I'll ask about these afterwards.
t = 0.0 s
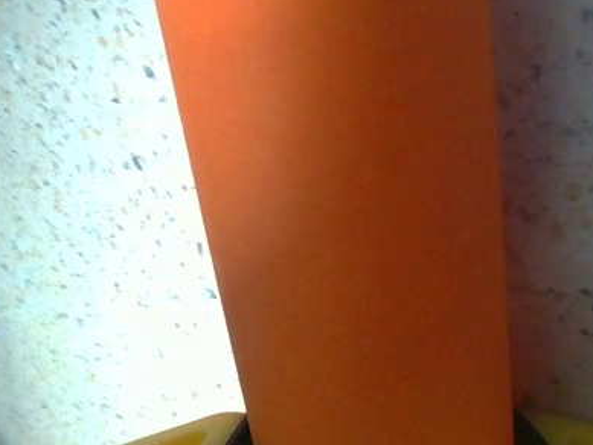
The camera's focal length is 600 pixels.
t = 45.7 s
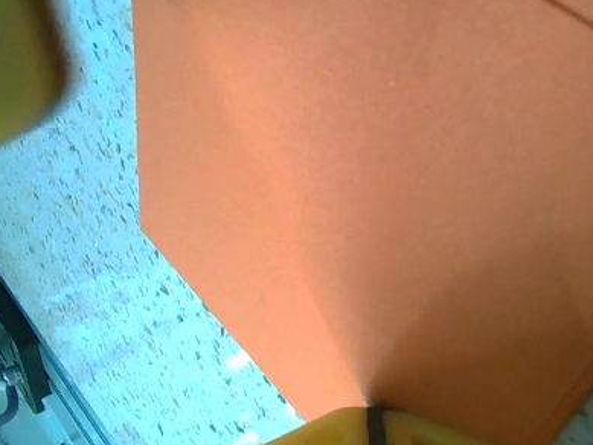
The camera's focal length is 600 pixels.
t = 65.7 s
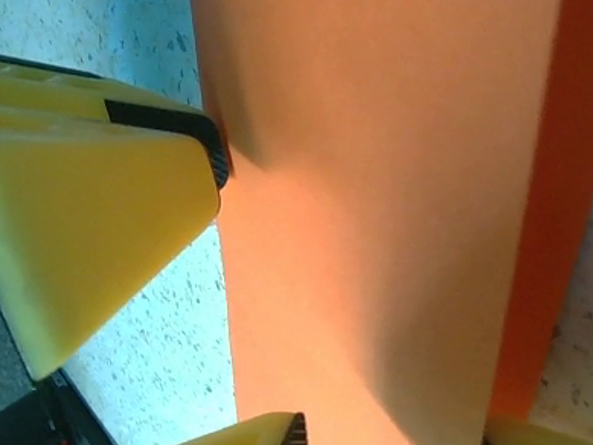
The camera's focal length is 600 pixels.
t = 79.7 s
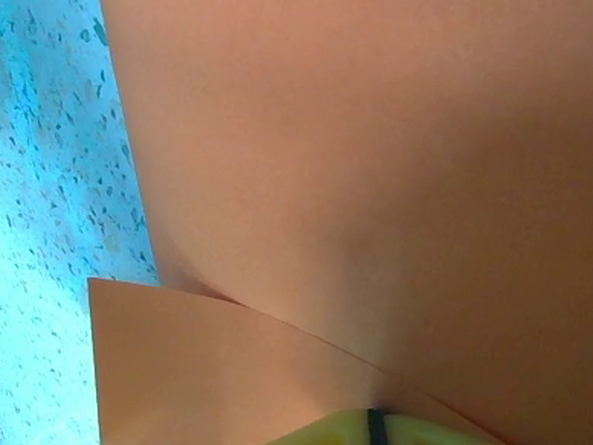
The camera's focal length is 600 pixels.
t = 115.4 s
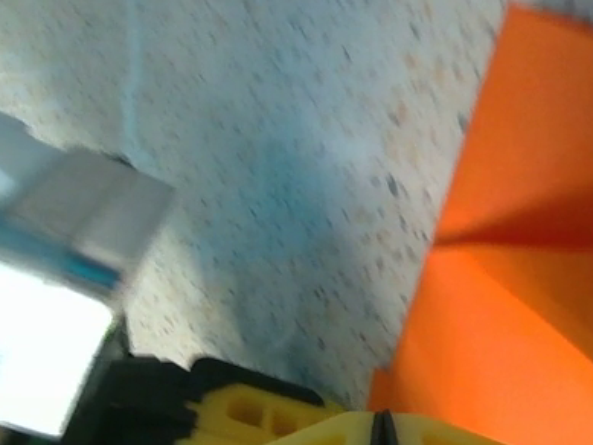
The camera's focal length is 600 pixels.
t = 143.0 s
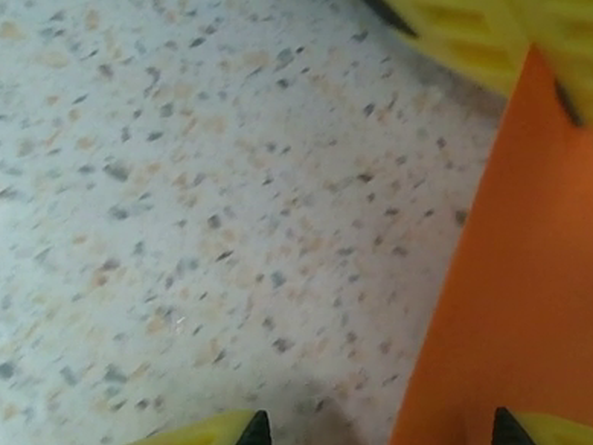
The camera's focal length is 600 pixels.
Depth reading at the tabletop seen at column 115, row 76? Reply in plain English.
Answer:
The camera depth at the tabletop seen at column 115, row 76 is 12.3 cm.
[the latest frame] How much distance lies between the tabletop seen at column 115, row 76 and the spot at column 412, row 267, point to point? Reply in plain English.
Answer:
A straight line from the tabletop seen at column 115, row 76 to the spot at column 412, row 267 would be 7.1 cm long.
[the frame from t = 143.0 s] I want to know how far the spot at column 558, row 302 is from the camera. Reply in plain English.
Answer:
The camera sees the spot at column 558, row 302 at a depth of 11.7 cm.
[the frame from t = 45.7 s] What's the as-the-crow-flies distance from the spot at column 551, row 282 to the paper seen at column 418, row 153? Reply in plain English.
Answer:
Measured in 3D, the distance from the spot at column 551, row 282 to the paper seen at column 418, row 153 is 2.1 cm.
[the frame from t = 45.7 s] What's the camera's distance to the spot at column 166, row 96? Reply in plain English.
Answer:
Along the camera's viewing axis, the spot at column 166, row 96 is 11.2 cm out.
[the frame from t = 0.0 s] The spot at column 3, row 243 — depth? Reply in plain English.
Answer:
Relative to the camera, the spot at column 3, row 243 sits at a depth of 27.1 cm.
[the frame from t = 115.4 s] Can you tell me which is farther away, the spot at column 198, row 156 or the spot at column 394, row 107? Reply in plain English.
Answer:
Between the spot at column 198, row 156 and the spot at column 394, row 107, the one lying at greater depth is the spot at column 198, row 156.
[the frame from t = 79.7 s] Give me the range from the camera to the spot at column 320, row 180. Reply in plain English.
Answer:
From where the picture was taken, the spot at column 320, row 180 is about 8.1 cm away.
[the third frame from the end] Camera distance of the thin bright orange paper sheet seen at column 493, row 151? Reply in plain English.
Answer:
Measured from the camera, the thin bright orange paper sheet seen at column 493, row 151 is 6.1 cm away.
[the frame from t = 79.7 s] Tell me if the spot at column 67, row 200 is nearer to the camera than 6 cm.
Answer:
No
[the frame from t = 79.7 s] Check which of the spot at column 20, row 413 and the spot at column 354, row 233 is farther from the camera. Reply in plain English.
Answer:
Comparing how far the spot at column 20, row 413 and the spot at column 354, row 233 are from the camera, the farther is the spot at column 20, row 413.
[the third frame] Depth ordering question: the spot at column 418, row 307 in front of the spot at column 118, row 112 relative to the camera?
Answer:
Yes
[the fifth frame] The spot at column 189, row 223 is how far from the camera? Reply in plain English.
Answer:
The camera is separated from the spot at column 189, row 223 by 23.2 cm.
